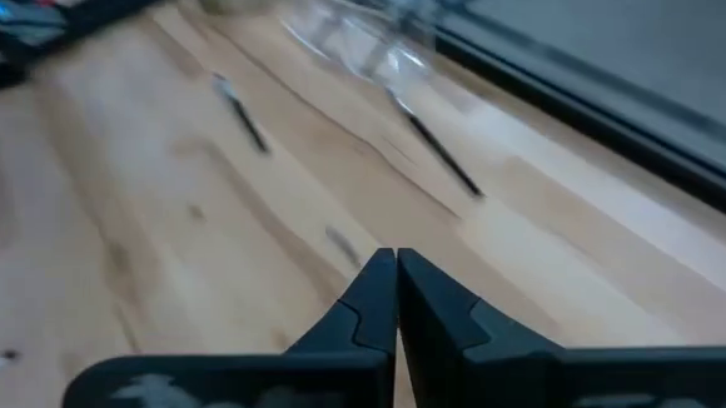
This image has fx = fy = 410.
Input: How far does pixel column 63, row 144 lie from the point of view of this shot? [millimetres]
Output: 407 millimetres, roughly.
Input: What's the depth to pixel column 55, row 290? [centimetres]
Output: Somewhere near 30.9 centimetres.
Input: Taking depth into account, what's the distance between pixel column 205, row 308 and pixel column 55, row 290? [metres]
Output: It comes to 0.128 metres.
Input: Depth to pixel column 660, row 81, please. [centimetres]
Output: That's 33.8 centimetres.
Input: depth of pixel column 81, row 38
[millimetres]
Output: Somewhere near 523 millimetres.
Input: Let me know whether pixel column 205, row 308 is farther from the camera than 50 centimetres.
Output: no
